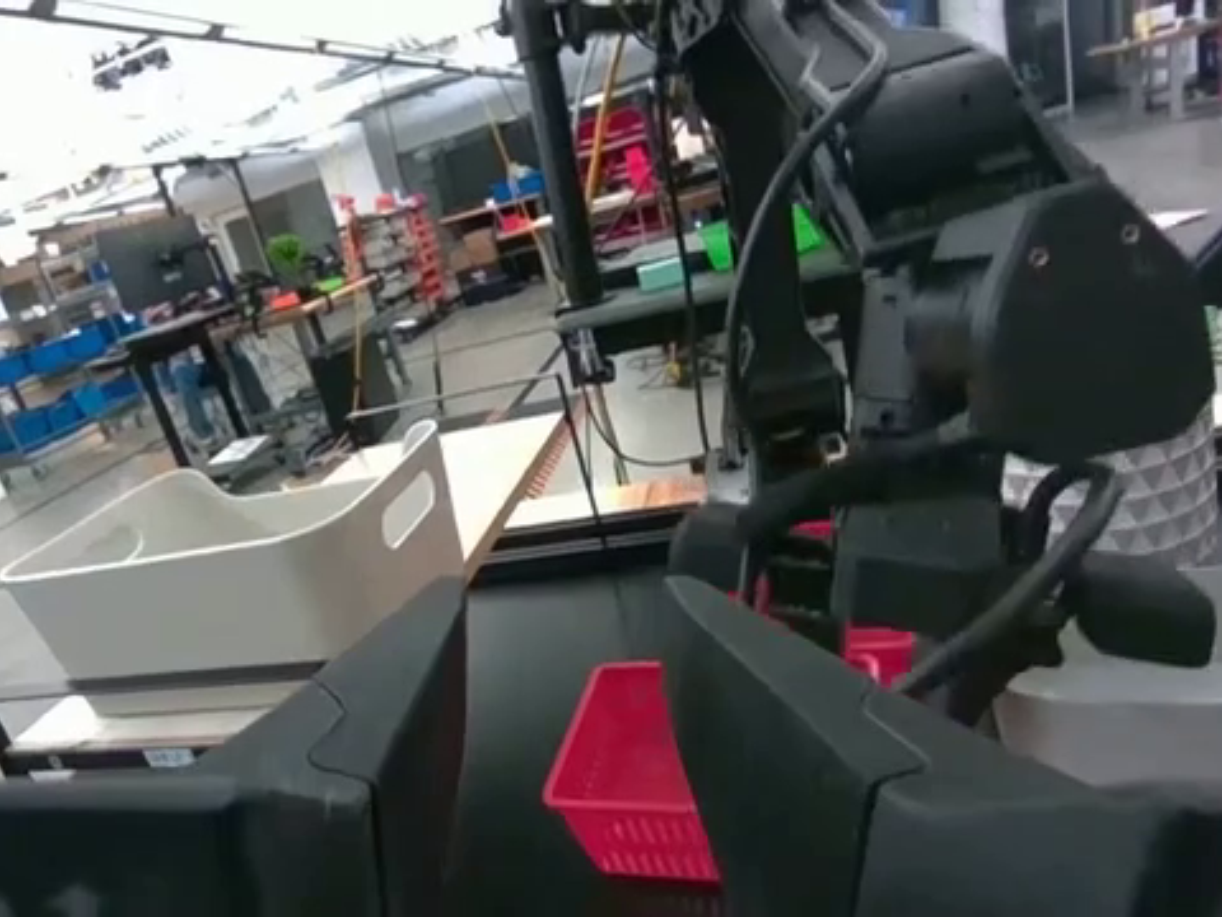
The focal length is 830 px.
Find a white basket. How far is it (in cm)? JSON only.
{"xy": [197, 582], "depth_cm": 33.1}
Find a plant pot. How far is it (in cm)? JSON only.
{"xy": [1164, 523], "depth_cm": 46.1}
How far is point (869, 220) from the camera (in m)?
0.288
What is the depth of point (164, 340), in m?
3.795
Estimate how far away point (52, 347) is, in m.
4.645
